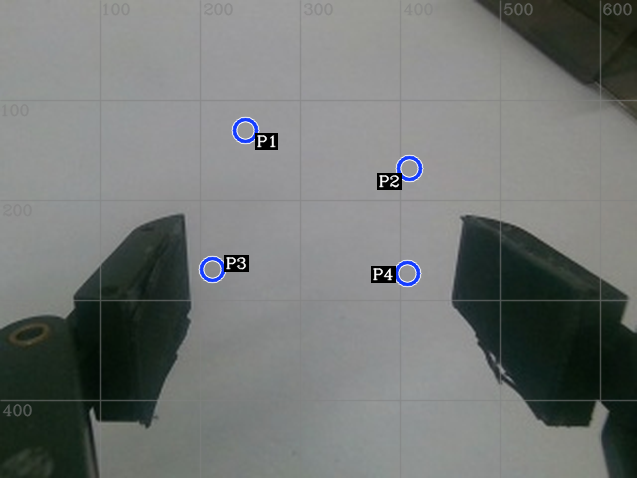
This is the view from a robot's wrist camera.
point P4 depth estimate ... 18.9 centimeters
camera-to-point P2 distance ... 22.9 centimeters
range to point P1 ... 21.8 centimeters
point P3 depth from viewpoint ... 16.8 centimeters
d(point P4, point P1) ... 10.7 centimeters
